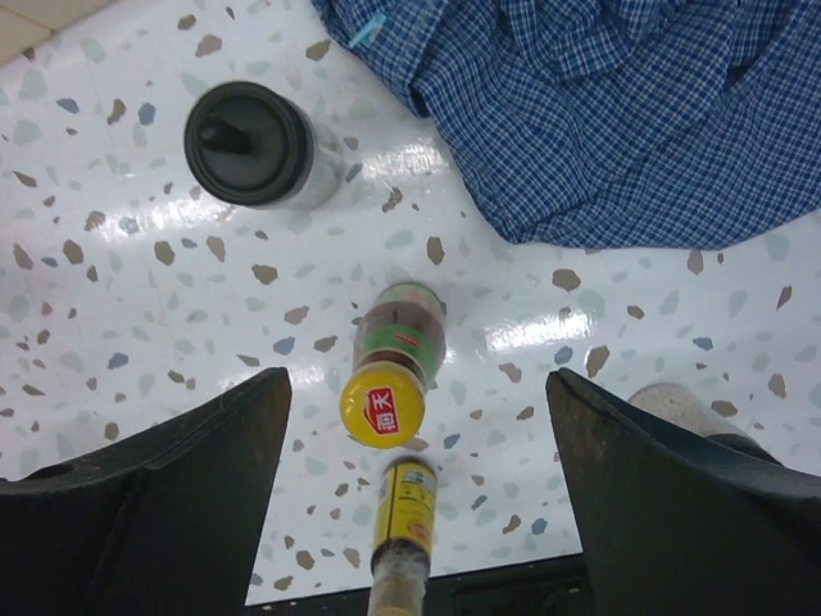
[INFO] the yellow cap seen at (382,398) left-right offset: Left by 0.5 inches.
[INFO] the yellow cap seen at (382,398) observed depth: 7.6 inches.
